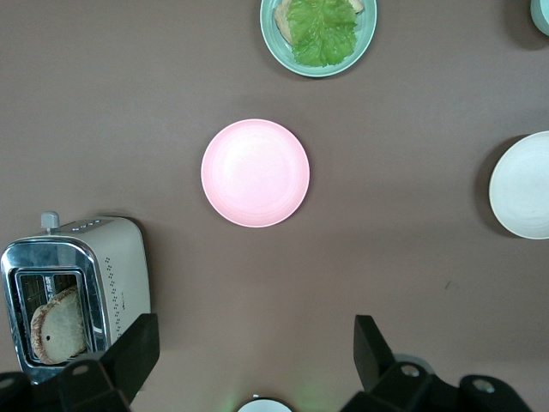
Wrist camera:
Of the toaster and the pink plate at [254, 162], the one sitting further away is the pink plate.
The real width of the pink plate at [254, 162] is roughly 19.6 centimeters.
The blue plate at [366, 19] is at a depth of 54.9 centimeters.
The distance of the pink plate at [254, 162] from the toaster at [94, 255] is about 30.2 centimeters.
